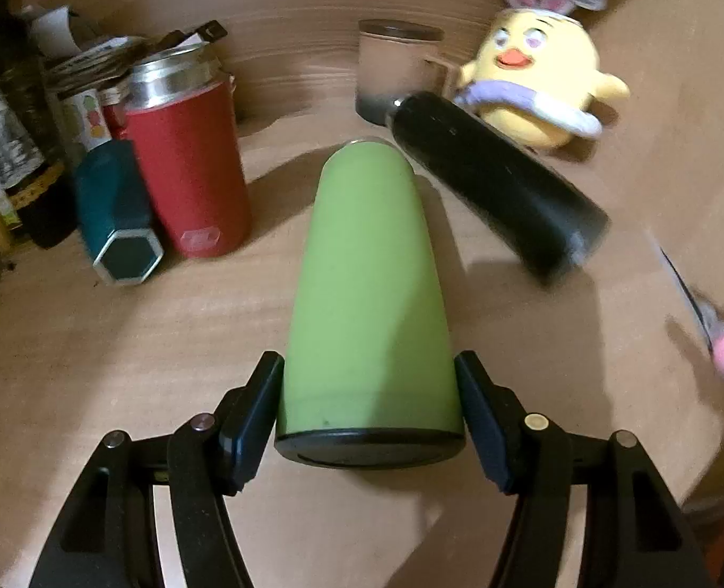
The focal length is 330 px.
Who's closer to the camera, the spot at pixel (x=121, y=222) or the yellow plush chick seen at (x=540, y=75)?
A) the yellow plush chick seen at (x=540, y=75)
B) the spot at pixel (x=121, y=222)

B

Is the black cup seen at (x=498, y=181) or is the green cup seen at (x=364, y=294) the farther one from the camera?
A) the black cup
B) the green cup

A

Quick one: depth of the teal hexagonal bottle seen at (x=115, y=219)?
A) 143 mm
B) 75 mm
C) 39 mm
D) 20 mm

A

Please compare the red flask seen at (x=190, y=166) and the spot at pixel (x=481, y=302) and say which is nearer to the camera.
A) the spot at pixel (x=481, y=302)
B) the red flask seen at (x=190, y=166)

B

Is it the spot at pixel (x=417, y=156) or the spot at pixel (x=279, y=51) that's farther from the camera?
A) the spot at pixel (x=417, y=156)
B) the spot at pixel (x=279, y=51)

B

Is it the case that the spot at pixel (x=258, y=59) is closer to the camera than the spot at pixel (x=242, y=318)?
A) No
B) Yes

A

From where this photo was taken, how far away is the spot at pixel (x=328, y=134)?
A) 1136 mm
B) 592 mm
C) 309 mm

C

